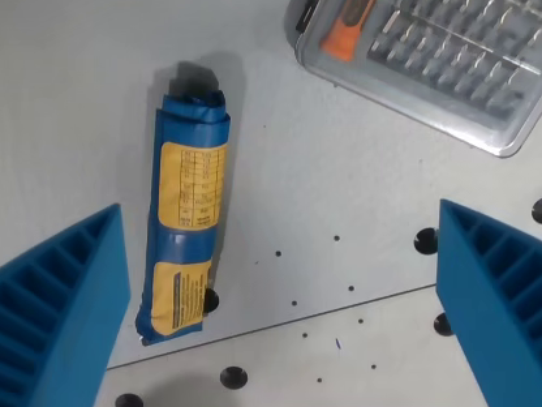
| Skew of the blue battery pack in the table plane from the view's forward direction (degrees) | 11 |
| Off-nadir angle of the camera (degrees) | 25 |
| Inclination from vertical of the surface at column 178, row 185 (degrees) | 70 |
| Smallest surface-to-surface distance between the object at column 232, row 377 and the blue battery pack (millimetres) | 48 |
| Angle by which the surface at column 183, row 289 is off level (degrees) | 8 |
